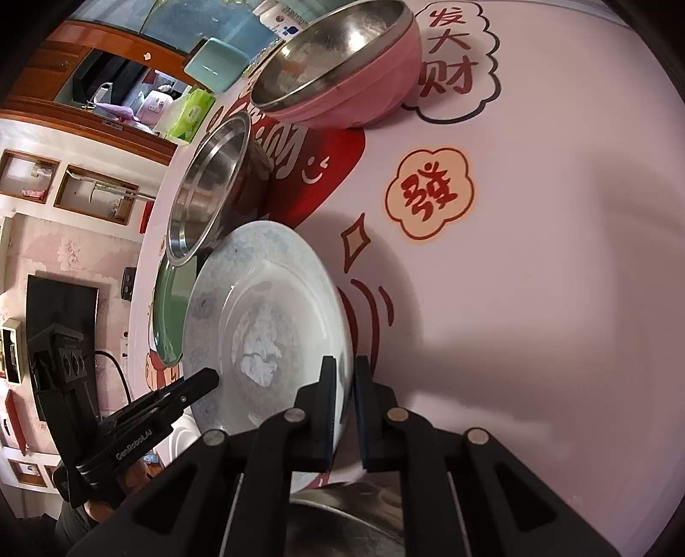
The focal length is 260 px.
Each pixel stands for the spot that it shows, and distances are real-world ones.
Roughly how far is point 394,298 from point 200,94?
2.124 ft

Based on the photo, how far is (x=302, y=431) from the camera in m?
0.074

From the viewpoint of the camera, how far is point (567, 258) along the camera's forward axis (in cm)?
8.3

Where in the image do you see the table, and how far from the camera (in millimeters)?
(535, 257), 92 millimeters

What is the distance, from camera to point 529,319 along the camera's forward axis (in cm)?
9.1

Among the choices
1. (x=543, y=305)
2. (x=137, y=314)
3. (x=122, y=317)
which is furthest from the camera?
(x=122, y=317)

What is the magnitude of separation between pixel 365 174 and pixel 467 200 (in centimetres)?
6.8

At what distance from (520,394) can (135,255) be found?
6.701 ft

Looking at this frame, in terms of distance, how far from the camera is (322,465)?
0.213 feet

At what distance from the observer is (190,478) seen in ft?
0.167

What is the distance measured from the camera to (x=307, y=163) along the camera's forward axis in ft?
0.612

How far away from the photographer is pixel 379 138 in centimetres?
15.0

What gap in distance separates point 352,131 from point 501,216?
0.123 m

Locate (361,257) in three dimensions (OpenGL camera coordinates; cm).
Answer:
(1.0, 2.1, -14.6)

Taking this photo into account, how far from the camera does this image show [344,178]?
0.531 feet

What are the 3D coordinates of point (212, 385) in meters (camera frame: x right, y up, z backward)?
(-0.107, -0.074, -0.185)

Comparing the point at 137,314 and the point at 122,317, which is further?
the point at 122,317
